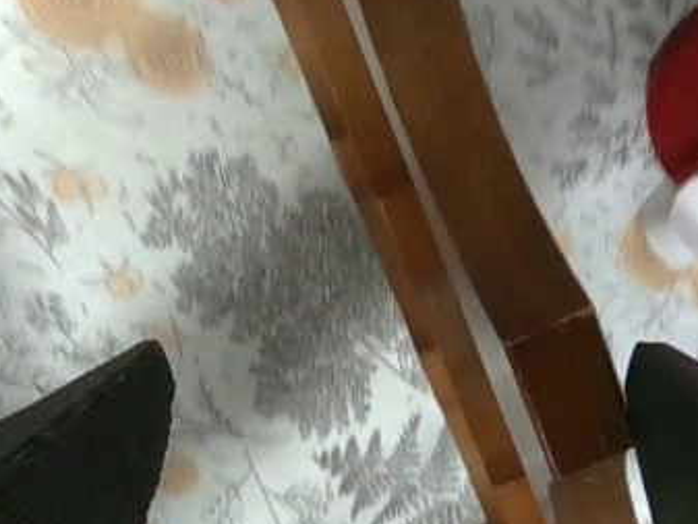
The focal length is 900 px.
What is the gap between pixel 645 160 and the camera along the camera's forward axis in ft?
1.331

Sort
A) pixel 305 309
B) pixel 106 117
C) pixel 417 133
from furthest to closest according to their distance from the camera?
pixel 305 309, pixel 106 117, pixel 417 133

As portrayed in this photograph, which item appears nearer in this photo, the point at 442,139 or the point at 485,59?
the point at 442,139

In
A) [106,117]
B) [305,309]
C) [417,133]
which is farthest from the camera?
[305,309]

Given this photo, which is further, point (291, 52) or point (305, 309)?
point (305, 309)

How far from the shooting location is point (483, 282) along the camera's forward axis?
136 millimetres

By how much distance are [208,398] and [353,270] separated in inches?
3.43

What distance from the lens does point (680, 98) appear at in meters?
0.388

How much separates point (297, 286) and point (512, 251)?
269 millimetres

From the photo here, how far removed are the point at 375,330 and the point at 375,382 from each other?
1.00 inches

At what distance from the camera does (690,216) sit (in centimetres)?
39.4

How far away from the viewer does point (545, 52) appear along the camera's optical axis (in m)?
0.387

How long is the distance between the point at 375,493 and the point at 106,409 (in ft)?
1.093

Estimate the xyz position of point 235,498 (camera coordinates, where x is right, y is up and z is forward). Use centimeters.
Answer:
(-5.2, -11.0, 42.4)

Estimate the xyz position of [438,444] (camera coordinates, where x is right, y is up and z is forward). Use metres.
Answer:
(0.043, -0.087, 0.431)

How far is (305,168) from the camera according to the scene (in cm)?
38.7

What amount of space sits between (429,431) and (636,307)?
0.382 feet

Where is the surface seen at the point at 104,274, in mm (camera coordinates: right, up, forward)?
(-103, -5, 388)

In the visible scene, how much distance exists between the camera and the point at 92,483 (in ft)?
0.366

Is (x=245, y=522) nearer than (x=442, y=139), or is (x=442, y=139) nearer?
(x=442, y=139)

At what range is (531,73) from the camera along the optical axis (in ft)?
1.274

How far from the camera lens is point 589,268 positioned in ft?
1.370

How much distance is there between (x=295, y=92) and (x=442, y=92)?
0.251 m
